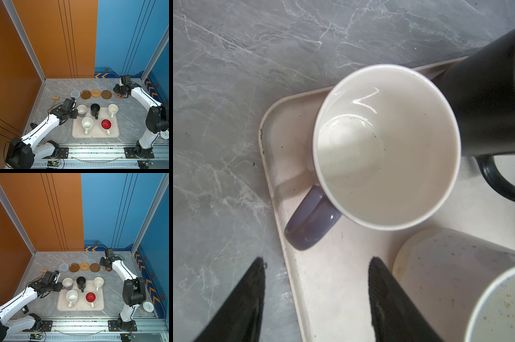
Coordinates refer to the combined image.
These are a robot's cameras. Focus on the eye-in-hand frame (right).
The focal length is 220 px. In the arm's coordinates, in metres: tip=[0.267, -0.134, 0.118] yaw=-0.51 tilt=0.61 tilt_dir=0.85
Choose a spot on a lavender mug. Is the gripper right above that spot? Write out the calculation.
Lavender mug: at (385, 147)
Going straight down, the gripper lands at: (311, 246)
Error right in the image ≈ 0.077 m
Error up in the image ≈ 0.061 m
Image right, in the arm's axes = (cos(yaw), sin(yaw)) = (cos(-0.51), sin(-0.51)) = (0.873, -0.488)
Image up, in the arm's axes = (-sin(yaw), cos(yaw)) = (0.488, 0.873)
Move = error right × image right + error up × image up = 0.077 × (0.873, -0.488) + 0.061 × (0.488, 0.873) = (0.097, 0.016) m
Goal = tip + move = (0.267, -0.134) + (0.097, 0.016) = (0.364, -0.118) m
Distance to move = √(0.097² + 0.016²) = 0.098 m
Lined up (within 0.02 m)? 0.098 ≥ 0.02, so no
